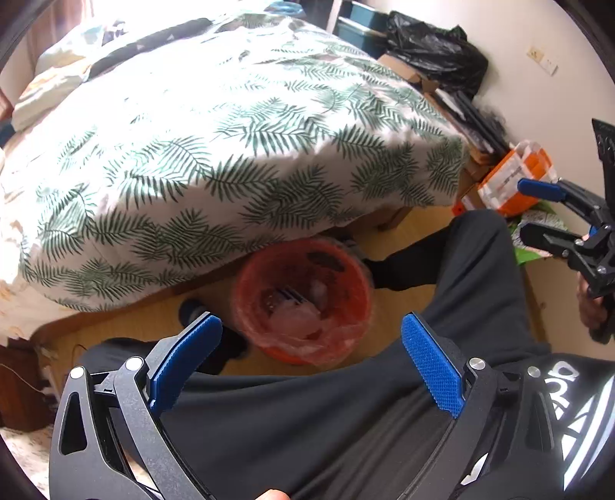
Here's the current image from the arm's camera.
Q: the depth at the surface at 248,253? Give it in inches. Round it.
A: 22in
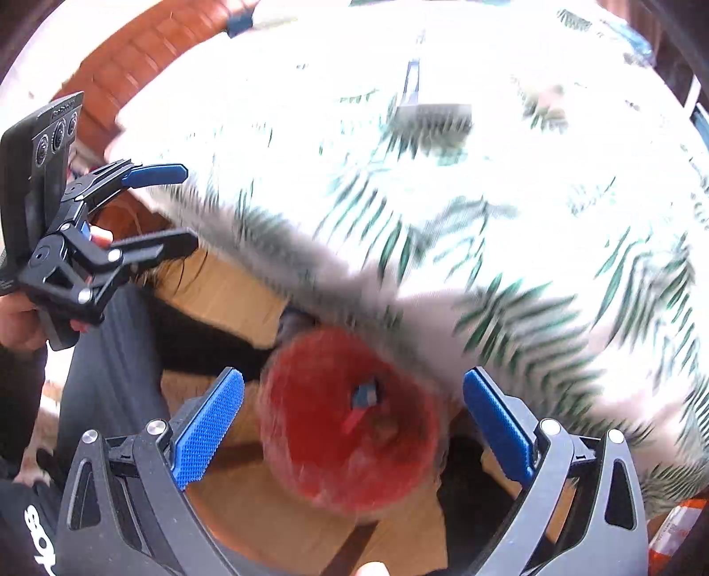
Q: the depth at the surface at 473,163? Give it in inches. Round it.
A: 7in
